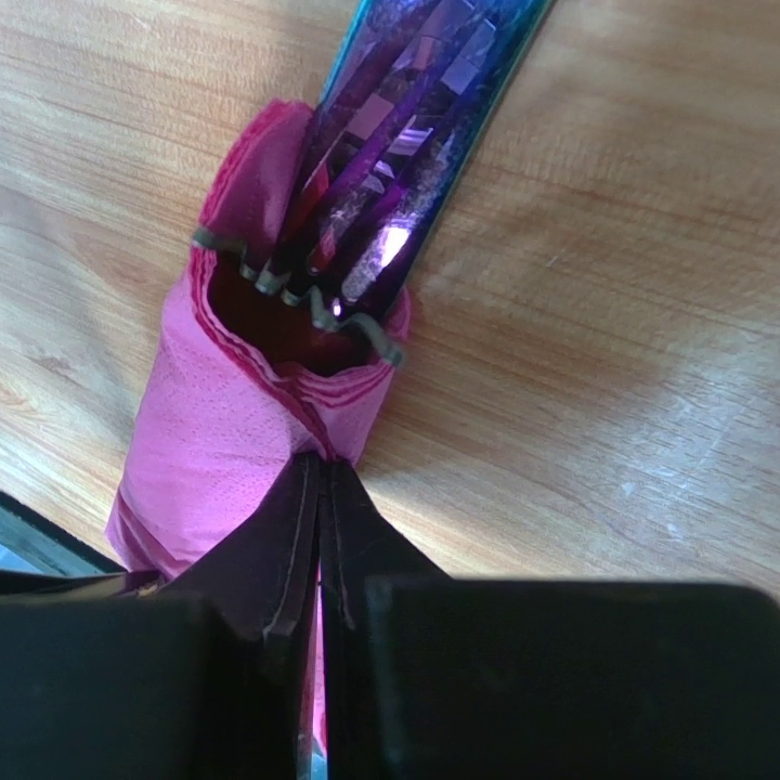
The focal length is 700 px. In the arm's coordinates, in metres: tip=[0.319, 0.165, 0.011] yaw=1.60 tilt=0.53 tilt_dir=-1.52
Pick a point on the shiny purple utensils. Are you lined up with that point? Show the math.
Shiny purple utensils: at (402, 115)
Spot straight below the gripper: (326, 456)
Error right in the image ≈ 0.015 m
Error up in the image ≈ 0.087 m
Image right, in the arm's axes = (cos(yaw), sin(yaw)) = (cos(1.60), sin(1.60)) = (-0.029, 1.000)
Image up, in the arm's axes = (-sin(yaw), cos(yaw)) = (-1.000, -0.029)
Move = error right · image right + error up · image up = 0.015 · (-0.029, 1.000) + 0.087 · (-1.000, -0.029) = (-0.087, 0.012) m
Goal = tip + move = (0.319, 0.165) + (-0.087, 0.012) = (0.232, 0.177) m
Length of the move = √((-0.087)² + 0.012²) = 0.088 m
Lined up (within 0.02 m)? 0.088 ≥ 0.02, so no
